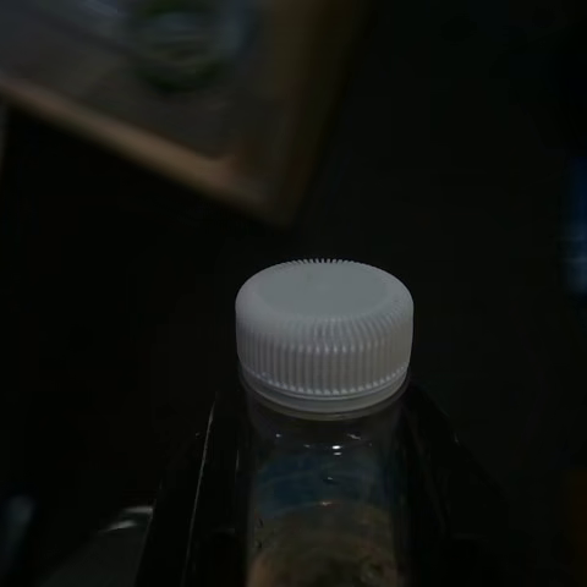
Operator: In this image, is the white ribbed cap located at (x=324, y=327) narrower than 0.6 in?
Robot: no
